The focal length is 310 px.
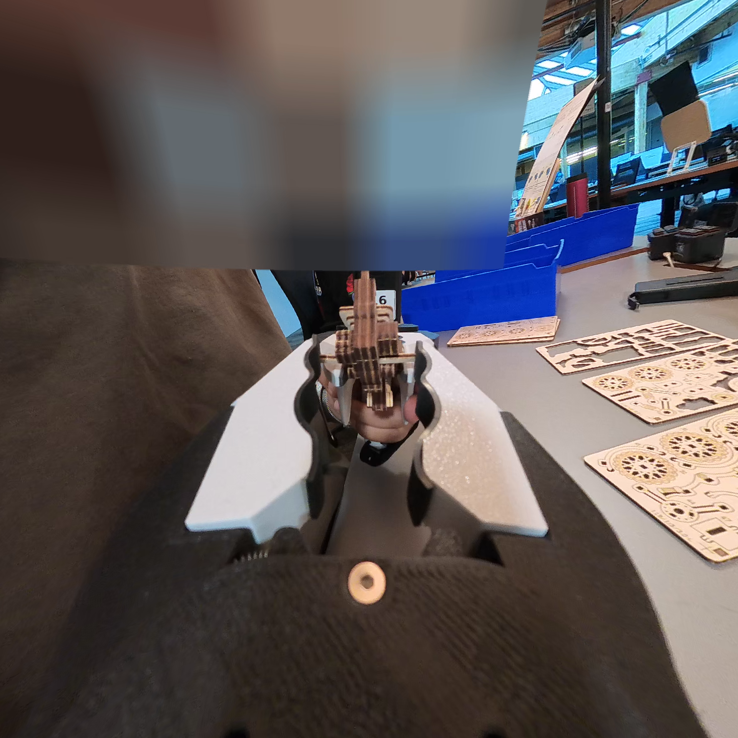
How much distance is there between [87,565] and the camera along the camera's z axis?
14.1 cm

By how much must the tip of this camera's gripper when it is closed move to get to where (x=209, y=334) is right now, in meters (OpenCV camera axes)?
(-0.126, -0.013, 0.092)

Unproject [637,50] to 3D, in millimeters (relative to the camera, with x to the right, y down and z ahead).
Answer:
(4113, -4884, 4743)

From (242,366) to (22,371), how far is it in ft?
0.427

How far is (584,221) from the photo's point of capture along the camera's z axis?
0.779m

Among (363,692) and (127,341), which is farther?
(127,341)

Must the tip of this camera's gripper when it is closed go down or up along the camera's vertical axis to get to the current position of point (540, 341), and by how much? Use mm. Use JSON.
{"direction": "up", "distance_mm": 27}

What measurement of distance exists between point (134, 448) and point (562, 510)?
203 millimetres

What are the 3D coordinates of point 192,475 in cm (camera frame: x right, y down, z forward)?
(-4.1, 2.5, 7.2)

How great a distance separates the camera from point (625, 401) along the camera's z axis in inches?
11.45

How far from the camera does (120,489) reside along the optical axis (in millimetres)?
161

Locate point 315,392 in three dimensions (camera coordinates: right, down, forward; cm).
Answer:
(-1.8, 0.8, 10.6)

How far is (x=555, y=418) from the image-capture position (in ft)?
0.985

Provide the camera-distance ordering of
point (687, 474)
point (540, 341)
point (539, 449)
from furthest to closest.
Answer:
point (540, 341) > point (687, 474) > point (539, 449)

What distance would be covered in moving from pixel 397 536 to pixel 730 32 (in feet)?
26.354

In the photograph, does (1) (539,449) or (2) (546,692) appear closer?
(2) (546,692)

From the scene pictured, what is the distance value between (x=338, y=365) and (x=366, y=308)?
0.100ft

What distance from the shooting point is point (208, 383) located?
9.11 inches

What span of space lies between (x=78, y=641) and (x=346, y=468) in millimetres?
303

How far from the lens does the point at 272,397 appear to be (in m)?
0.096

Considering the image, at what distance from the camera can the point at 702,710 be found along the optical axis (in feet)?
0.397

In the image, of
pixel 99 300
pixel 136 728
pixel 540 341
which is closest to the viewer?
pixel 136 728

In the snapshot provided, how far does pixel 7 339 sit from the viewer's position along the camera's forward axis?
14.3 centimetres

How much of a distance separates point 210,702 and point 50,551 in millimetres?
157

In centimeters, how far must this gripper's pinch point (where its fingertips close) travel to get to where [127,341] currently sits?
15.1

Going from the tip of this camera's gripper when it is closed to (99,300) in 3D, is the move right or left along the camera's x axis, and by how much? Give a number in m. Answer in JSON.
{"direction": "left", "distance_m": 0.159}

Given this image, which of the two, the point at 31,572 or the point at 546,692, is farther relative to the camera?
the point at 31,572
